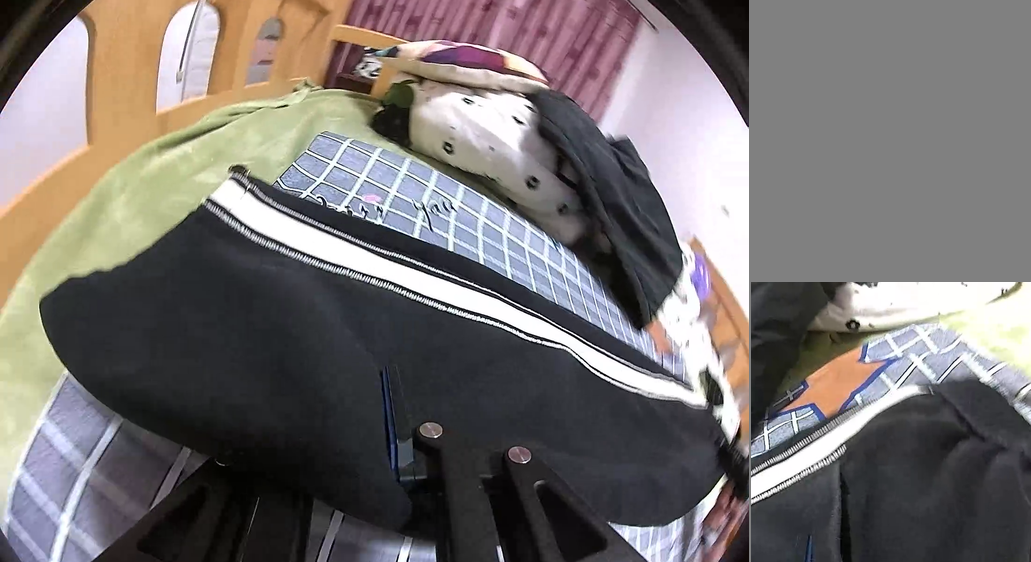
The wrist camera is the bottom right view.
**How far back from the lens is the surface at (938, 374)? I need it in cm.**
Close to 29.5 cm.

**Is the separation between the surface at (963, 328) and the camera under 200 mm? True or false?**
False.

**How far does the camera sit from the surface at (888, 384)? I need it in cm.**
About 32.7 cm.

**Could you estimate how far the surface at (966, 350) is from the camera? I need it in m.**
Estimated at 0.313 m.

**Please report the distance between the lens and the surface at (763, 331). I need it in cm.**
Estimated at 33.8 cm.

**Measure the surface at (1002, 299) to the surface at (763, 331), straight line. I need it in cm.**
I'd say 48.4 cm.

